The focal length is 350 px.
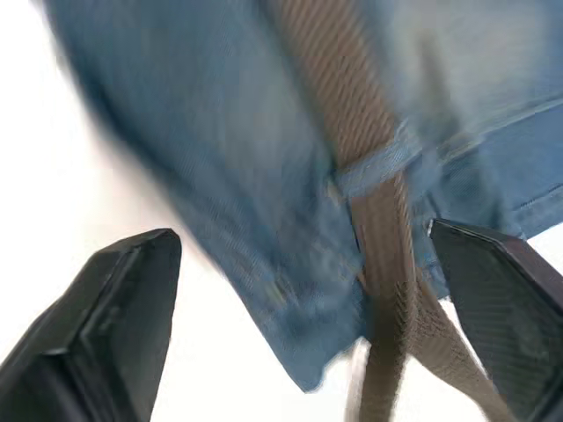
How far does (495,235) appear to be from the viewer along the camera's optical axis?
0.262 ft

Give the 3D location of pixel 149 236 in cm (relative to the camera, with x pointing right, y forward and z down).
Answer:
(-3.3, 8.5, 0.7)

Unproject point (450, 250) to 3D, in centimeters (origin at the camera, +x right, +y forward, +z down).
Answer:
(4.4, 8.9, 1.1)

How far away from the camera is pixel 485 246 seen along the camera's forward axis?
75 mm

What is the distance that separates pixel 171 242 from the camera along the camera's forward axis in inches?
3.73

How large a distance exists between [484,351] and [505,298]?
16mm

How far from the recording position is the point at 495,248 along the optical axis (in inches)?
2.84

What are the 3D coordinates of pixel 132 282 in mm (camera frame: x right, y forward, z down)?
(-29, 67, 15)

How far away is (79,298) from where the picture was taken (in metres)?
0.06

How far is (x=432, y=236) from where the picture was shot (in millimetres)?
100

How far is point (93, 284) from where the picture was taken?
6.3cm

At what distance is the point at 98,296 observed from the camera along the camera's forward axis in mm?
61

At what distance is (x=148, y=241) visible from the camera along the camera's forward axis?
0.263ft
